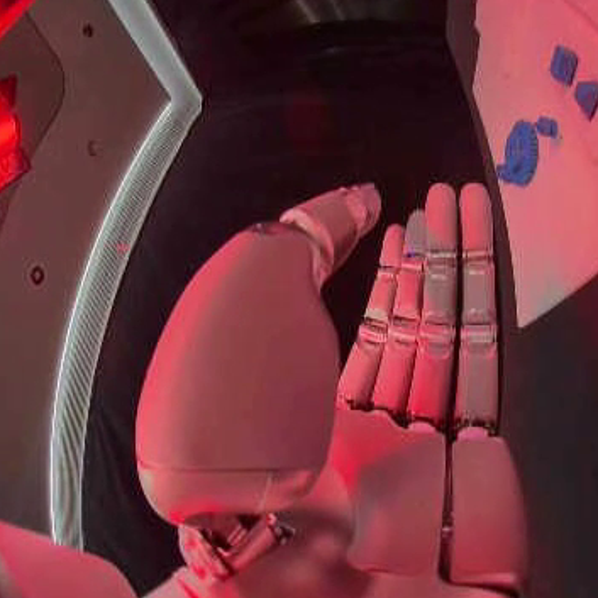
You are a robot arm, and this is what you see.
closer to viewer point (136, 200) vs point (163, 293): point (163, 293)
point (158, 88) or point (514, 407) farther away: point (158, 88)
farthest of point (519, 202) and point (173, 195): point (173, 195)
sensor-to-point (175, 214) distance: 1.24 m
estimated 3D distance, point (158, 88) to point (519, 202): 2.19 m
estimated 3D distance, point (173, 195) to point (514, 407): 1.68 m
